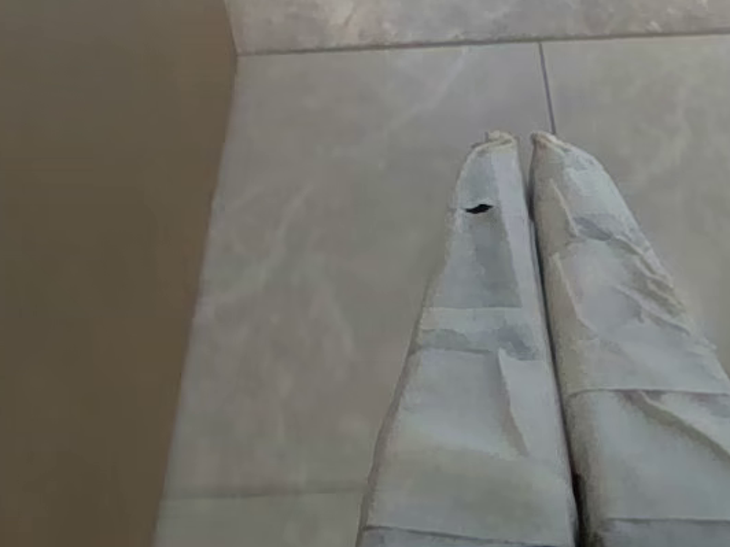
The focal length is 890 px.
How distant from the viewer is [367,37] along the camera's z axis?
1200 millimetres

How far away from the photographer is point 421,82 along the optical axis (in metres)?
1.135

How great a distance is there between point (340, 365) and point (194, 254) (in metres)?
0.199

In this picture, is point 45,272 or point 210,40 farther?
point 210,40

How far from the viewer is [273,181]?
1054mm

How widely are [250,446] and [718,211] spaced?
0.557 metres

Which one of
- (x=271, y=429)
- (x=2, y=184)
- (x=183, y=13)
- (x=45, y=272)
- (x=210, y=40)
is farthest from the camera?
(x=210, y=40)

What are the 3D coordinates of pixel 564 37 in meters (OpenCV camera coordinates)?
(0.268, -0.316, 1.164)

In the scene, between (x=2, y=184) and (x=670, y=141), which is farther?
(x=670, y=141)

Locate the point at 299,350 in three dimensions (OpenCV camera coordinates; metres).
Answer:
(-0.063, 0.076, 0.907)

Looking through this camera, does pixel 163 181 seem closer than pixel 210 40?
Yes

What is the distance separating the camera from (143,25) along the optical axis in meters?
0.831

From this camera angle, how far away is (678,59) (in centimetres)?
111.7

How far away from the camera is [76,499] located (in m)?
0.646

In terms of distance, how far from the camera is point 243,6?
1.266m

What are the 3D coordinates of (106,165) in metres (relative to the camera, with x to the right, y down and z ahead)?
(-0.204, -0.087, 0.726)

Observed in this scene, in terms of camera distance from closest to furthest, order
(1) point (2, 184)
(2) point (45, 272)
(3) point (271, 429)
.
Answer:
(1) point (2, 184) < (2) point (45, 272) < (3) point (271, 429)

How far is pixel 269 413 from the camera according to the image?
87.0 cm

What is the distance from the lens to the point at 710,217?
3.138 feet

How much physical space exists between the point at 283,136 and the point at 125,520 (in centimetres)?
52.0

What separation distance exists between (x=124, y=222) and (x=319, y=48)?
0.520 metres

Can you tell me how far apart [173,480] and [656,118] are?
0.682 meters

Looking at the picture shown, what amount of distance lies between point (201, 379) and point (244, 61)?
485 mm
